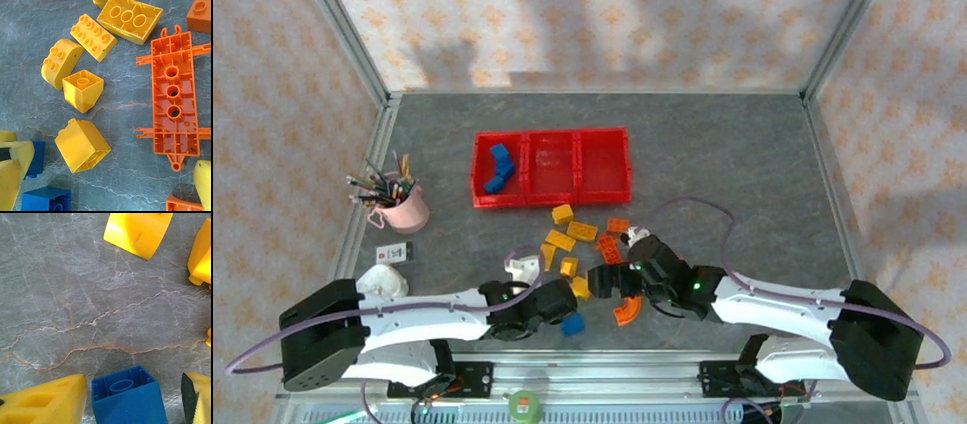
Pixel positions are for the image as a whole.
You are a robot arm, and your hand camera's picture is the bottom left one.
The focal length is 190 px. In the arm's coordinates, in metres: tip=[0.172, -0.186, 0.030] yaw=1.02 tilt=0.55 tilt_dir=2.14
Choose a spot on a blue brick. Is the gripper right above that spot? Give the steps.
Blue brick: pixel (126, 401)
Where the gripper would land: (132, 382)
Offset right in the picture: about -0.005 m
Offset up in the picture: about -0.008 m
Picture right, in the arm's axes = (cos(yaw), sin(yaw)) = (cos(1.02), sin(1.02)) = (0.523, 0.852)
Picture up, in the arm's axes = (-sin(yaw), cos(yaw)) = (-0.852, 0.523)
Move = offset right * picture right + offset up * picture up = -0.005 * (0.523, 0.852) + (-0.008) * (-0.852, 0.523) = (0.004, -0.008) m
New position = tip + move = (0.172, -0.186) + (0.004, -0.008) = (0.176, -0.194) m
Length of the move = sqrt(0.004^2 + (-0.008)^2) = 0.009 m
Lined up (within 0.02 m)? 0.009 < 0.02, so yes
